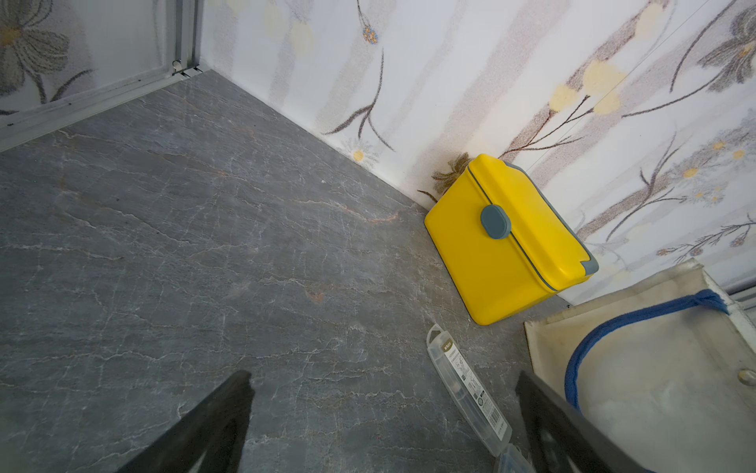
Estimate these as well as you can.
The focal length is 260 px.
Operator: How far would the fingers have to move in a straight line to touch the yellow box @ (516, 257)?
[A] 53.6 centimeters
[B] 30.6 centimeters
[C] 17.4 centimeters
[D] 94.0 centimeters
Robot: [B]
